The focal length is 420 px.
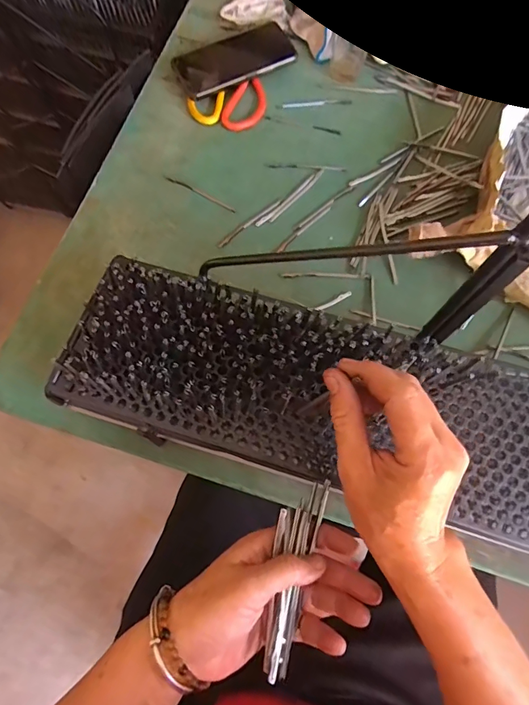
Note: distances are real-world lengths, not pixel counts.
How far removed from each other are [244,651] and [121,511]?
80.0cm

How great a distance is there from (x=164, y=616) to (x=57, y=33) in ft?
3.626

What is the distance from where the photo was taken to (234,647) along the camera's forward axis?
27.1 centimetres

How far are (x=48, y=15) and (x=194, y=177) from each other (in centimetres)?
68.2

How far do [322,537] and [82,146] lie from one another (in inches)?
20.80

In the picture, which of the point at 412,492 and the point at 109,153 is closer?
the point at 412,492

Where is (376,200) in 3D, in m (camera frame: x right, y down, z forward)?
(0.140, -0.190, 0.519)

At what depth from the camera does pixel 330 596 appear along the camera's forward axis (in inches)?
11.55

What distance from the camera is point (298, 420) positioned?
1.123 ft

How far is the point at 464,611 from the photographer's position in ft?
0.758

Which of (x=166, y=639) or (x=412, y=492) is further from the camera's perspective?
(x=166, y=639)

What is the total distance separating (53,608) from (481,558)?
3.004 ft

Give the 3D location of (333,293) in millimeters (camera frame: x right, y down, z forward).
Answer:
(79, -67, 478)

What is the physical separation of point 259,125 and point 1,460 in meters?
0.970

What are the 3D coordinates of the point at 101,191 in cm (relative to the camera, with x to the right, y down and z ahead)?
(-20.3, -20.0, 51.9)

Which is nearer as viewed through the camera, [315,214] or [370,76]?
[315,214]

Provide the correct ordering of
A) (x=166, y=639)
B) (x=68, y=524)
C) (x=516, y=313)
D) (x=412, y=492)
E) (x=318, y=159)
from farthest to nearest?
(x=68, y=524)
(x=318, y=159)
(x=516, y=313)
(x=166, y=639)
(x=412, y=492)

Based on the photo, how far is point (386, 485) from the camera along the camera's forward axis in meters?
0.225

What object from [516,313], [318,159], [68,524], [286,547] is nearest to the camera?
[286,547]

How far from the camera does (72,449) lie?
3.410 ft

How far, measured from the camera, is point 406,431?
8.57 inches

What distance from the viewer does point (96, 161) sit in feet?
1.813

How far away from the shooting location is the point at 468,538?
402mm
